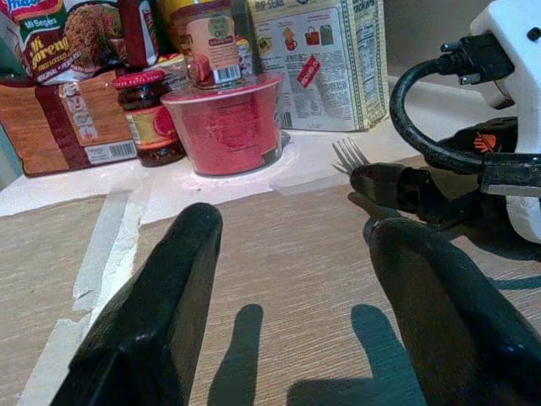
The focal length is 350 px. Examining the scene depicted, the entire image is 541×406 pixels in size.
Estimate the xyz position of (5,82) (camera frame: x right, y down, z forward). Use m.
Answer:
(-0.332, -0.147, 0.417)

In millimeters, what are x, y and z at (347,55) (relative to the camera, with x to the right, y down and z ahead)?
(81, -160, 371)

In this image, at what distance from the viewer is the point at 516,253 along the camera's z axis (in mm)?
187

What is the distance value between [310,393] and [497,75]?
0.507 feet

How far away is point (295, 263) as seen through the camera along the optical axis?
8.24 inches

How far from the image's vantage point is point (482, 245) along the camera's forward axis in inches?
7.73

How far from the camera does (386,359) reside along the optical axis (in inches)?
5.65

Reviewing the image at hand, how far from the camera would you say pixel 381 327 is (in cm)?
15.8

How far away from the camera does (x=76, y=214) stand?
0.326 metres

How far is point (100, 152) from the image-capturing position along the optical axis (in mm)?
453

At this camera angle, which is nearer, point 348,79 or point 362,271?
point 362,271

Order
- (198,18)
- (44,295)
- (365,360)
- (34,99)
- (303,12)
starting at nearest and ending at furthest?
(365,360) → (44,295) → (198,18) → (303,12) → (34,99)

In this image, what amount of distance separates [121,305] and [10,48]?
0.500 m

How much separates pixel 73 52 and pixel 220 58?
0.192 meters

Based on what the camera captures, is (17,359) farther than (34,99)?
No

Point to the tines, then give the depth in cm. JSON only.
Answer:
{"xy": [348, 153], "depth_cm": 31.9}

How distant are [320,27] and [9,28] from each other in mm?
360

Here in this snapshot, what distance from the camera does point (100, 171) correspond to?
0.445 m
